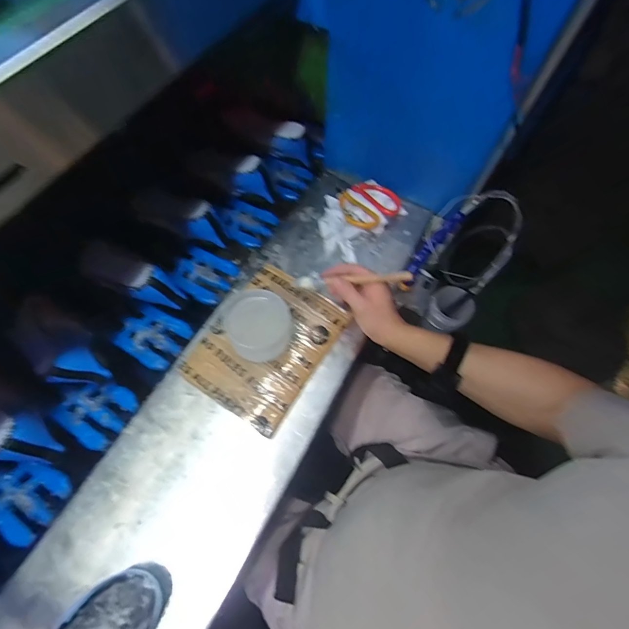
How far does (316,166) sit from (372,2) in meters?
0.357

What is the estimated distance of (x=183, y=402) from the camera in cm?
52.0

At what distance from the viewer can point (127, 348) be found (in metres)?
0.591

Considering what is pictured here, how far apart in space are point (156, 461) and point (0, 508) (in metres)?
0.241

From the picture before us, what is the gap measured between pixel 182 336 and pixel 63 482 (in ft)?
0.891

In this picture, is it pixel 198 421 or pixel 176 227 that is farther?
pixel 176 227

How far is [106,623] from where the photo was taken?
0.404m

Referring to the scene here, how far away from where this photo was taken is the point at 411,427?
2.042ft

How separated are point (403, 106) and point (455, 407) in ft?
1.599

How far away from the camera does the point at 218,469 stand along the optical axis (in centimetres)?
49.1

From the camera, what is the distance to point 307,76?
2.113 ft

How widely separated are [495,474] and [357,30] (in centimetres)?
62.4

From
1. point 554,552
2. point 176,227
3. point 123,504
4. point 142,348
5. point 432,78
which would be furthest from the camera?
point 176,227

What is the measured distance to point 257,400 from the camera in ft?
1.679

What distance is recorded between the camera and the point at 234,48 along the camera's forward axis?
2.080 feet

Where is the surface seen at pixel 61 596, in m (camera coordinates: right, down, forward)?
(-0.311, 0.346, 0.422)

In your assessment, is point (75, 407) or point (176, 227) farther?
point (176, 227)

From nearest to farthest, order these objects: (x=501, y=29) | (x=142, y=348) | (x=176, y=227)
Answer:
1. (x=501, y=29)
2. (x=142, y=348)
3. (x=176, y=227)

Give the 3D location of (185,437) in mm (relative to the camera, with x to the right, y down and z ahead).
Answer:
(-187, 178, 502)

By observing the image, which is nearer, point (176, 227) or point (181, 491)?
point (181, 491)

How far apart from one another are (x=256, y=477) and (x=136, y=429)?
0.189 m

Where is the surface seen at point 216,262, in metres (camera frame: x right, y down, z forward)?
(-0.191, -0.101, 0.673)

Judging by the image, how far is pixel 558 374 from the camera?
42.0 cm
